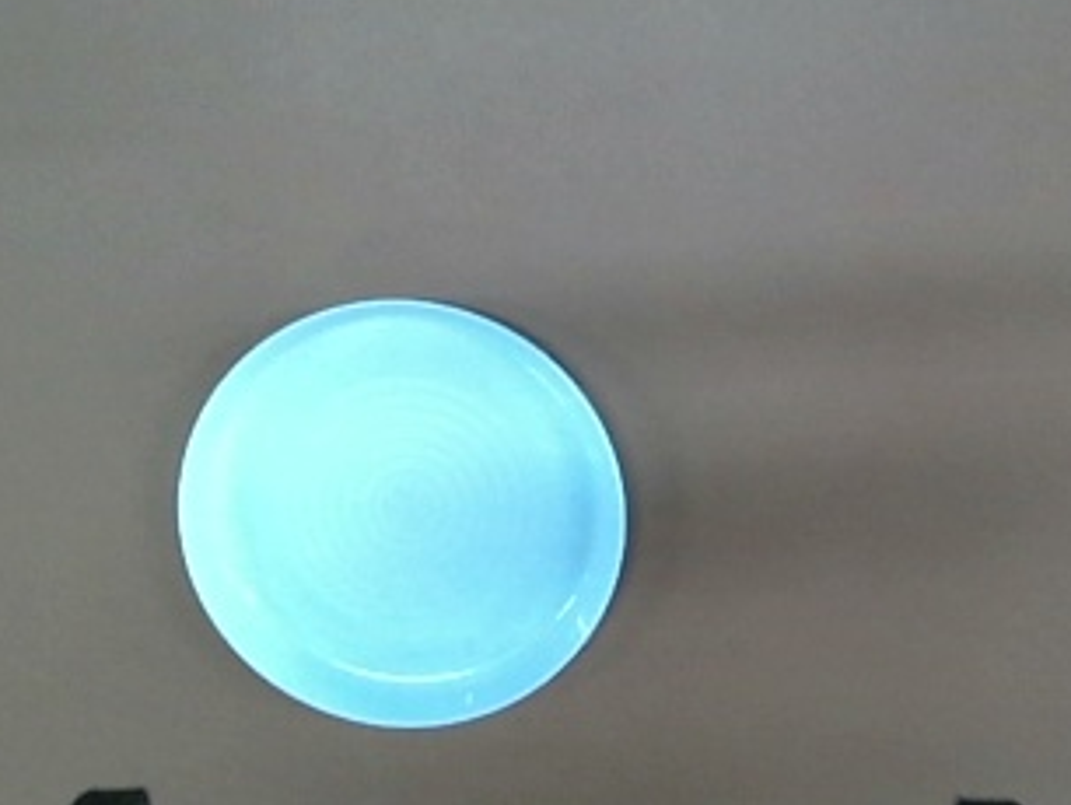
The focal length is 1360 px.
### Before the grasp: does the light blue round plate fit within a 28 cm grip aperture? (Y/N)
Y.

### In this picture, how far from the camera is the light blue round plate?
Approximately 57.6 cm.

